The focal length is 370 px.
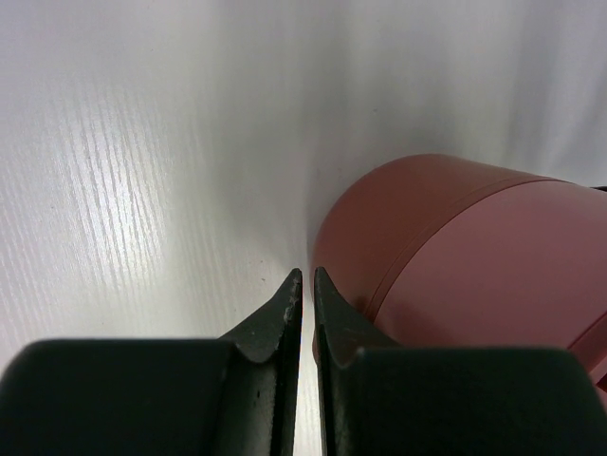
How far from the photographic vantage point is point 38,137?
0.173m

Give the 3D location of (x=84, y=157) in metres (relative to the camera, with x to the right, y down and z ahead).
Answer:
(-0.110, -0.036, 0.181)

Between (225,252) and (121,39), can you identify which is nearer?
(121,39)

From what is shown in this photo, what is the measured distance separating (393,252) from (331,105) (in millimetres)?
107

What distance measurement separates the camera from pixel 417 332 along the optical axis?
113 millimetres

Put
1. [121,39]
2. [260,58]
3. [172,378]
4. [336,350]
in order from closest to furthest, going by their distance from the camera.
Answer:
[172,378], [336,350], [121,39], [260,58]

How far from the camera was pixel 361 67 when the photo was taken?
0.208 meters

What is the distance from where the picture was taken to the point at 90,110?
6.92 inches

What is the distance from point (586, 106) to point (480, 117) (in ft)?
0.307

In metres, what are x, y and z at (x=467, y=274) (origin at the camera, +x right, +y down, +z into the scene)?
(0.047, 0.013, 0.110)

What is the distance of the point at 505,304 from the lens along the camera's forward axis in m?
0.097

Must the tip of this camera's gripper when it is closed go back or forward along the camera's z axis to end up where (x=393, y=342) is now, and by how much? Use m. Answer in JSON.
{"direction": "back", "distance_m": 0.073}

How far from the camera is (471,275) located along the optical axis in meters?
0.108

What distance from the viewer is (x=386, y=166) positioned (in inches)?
8.63

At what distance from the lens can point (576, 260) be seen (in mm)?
94

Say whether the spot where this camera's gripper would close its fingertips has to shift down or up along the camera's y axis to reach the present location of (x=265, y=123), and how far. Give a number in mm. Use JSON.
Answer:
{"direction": "up", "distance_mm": 76}

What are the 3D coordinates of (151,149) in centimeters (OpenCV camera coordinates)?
(-8.1, -4.1, 18.9)

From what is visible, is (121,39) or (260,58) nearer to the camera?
(121,39)

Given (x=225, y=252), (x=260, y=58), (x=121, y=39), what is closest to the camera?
(x=121, y=39)

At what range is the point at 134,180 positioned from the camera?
192mm

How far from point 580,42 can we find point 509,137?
0.076 m

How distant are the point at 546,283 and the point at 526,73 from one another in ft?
0.675

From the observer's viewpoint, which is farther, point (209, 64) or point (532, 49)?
point (532, 49)

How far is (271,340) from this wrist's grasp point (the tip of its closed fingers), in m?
0.069

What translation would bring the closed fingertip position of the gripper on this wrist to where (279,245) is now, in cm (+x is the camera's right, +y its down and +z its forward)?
(-1.6, -0.9, 8.0)

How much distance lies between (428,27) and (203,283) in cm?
19.9

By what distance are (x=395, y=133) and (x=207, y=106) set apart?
0.112 metres
